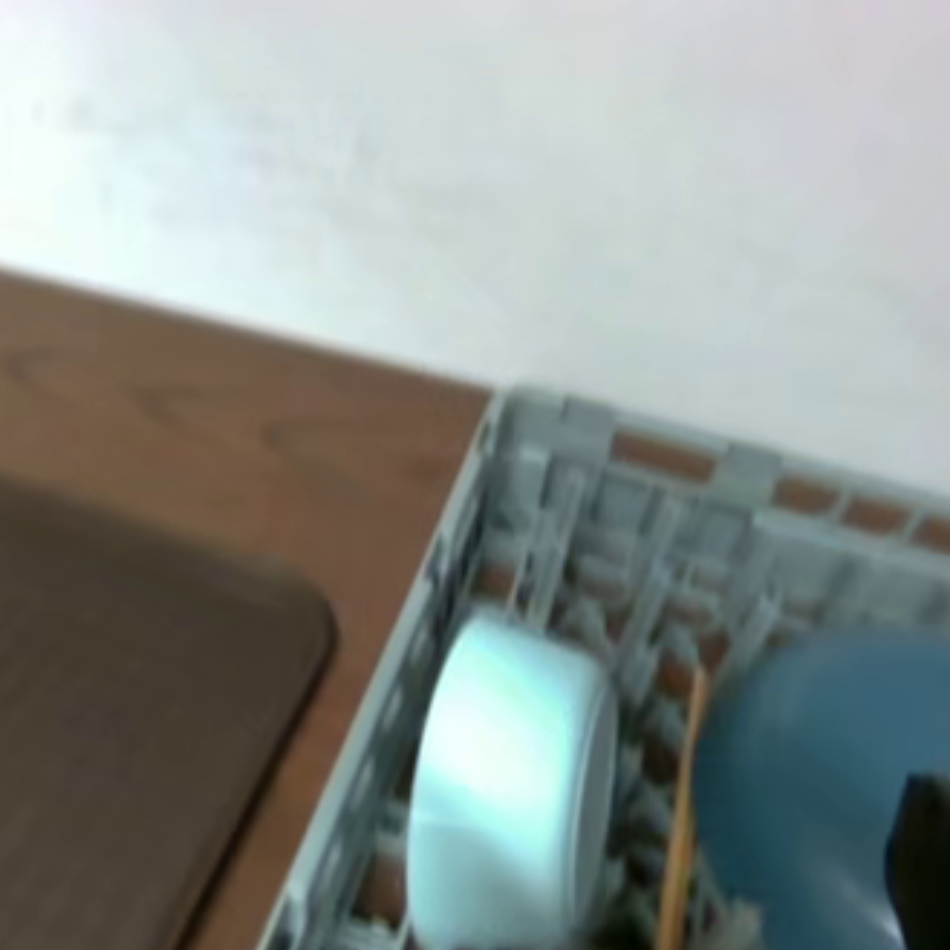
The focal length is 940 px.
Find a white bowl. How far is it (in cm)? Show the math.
Location: (515, 766)
Edge pixels: (487, 944), (539, 634)
Apparent size = √((539 - 487)² + (944 - 634)²) = 314 px
Physical size ≈ 10.1 cm
Distance from the camera = focal length · physical size / apparent size = 940 · 10.1 / 314 = 30.2 cm
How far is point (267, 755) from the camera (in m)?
0.468
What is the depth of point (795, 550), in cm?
54.4
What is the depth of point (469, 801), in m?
0.286
